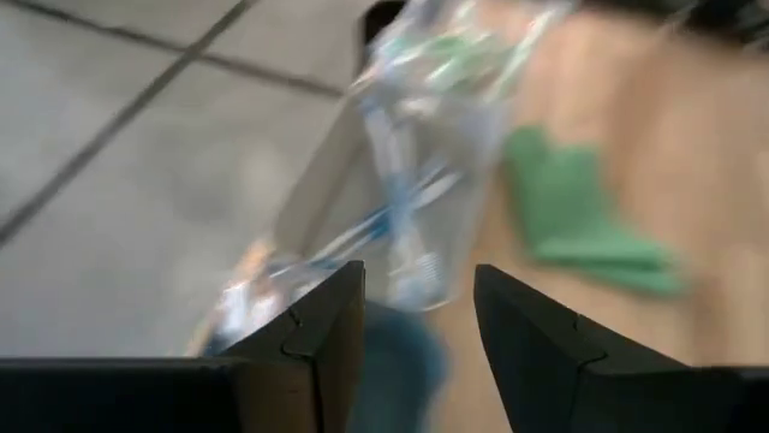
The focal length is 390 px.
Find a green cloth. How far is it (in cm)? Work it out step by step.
Position in the image: (578, 236)
Edge pixels: (512, 133), (622, 285)
Span in the image = √((622 - 512)² + (285 - 133)²) = 188 px
Physical span ≈ 16.8 cm
Depth = focal length × physical span / span in the image = 390 × 16.8 / 188 = 34.9 cm
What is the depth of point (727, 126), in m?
0.429
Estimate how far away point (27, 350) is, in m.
1.122
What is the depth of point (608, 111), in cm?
44.2
